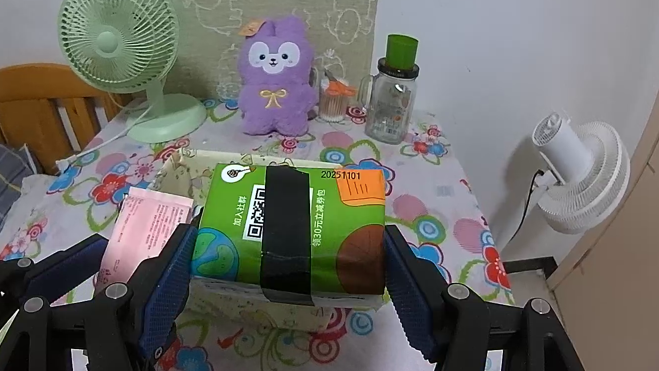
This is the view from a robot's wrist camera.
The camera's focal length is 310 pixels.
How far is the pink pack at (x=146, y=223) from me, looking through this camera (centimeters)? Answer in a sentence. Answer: Measured from the camera, the pink pack at (x=146, y=223) is 13.8 centimeters away.
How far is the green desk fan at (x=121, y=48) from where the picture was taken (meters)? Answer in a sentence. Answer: Relative to the camera, the green desk fan at (x=121, y=48) sits at a depth of 0.385 meters.
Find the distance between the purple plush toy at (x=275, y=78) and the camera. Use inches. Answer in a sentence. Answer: From the lens, the purple plush toy at (x=275, y=78) is about 20.2 inches away.
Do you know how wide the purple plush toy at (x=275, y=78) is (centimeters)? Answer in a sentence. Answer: Edge to edge, the purple plush toy at (x=275, y=78) spans 12.0 centimeters.
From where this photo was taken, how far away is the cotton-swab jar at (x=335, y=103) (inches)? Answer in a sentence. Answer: Looking through the camera, the cotton-swab jar at (x=335, y=103) is about 22.5 inches away.
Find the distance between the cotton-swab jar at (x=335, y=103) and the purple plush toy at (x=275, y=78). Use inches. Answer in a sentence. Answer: Measured in 3D, the distance from the cotton-swab jar at (x=335, y=103) to the purple plush toy at (x=275, y=78) is 5.1 inches.
